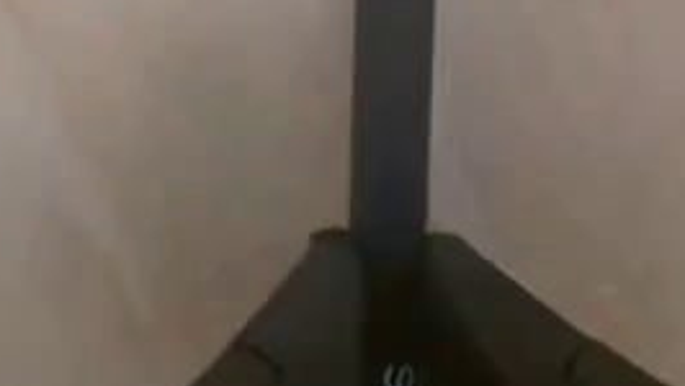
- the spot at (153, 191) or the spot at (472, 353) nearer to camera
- The spot at (472, 353)
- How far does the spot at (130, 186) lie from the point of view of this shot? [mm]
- 114 millimeters
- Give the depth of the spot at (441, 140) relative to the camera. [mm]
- 117 millimeters
